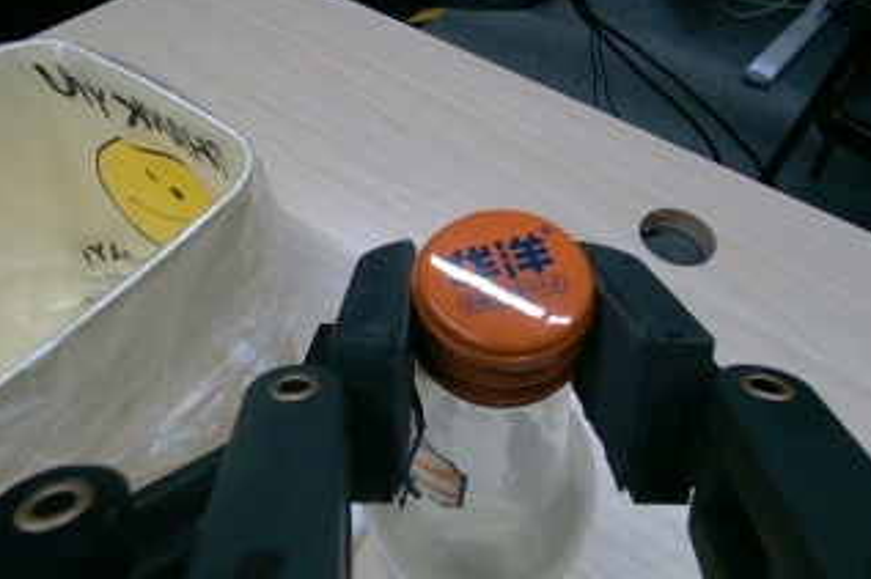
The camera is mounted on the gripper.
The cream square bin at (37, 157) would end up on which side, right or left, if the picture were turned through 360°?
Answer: left
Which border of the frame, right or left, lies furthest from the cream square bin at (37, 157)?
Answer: right
